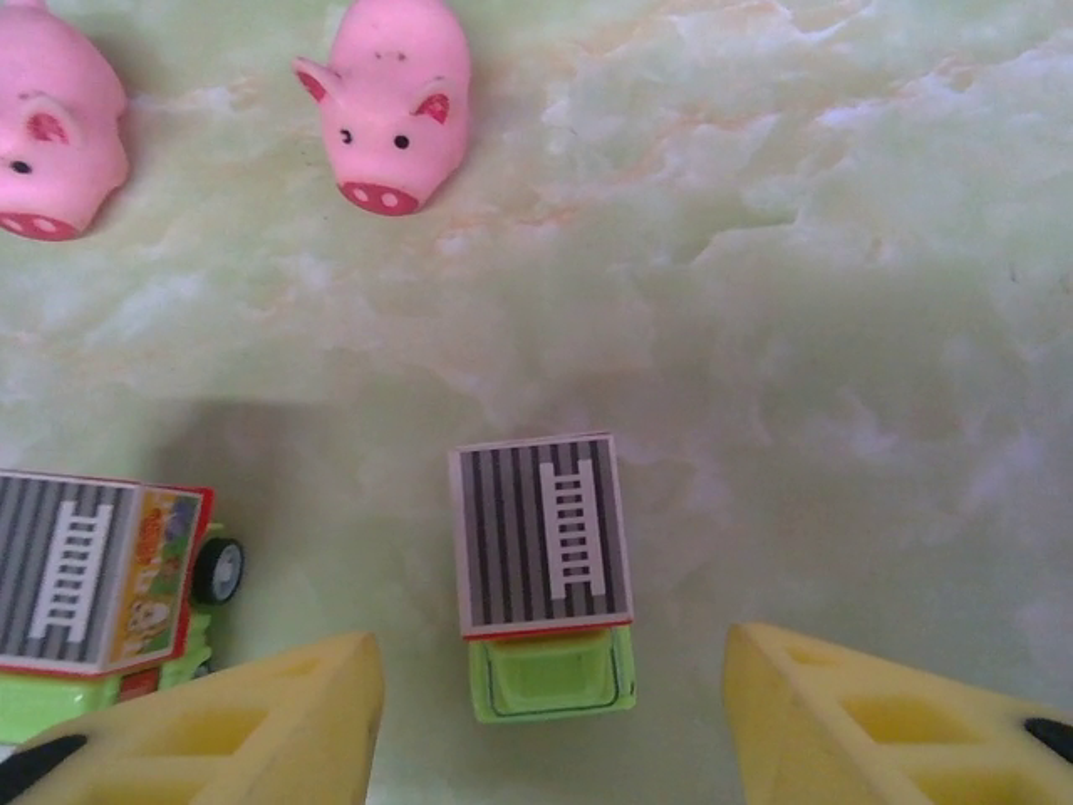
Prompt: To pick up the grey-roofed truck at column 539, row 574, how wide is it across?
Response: 0.027 metres.

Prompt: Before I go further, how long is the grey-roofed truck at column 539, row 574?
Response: 0.047 metres.

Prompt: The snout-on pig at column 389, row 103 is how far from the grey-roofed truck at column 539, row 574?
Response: 0.095 metres.

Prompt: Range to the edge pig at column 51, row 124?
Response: 0.131 metres.

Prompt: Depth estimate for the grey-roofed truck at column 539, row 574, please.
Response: 0.100 metres.

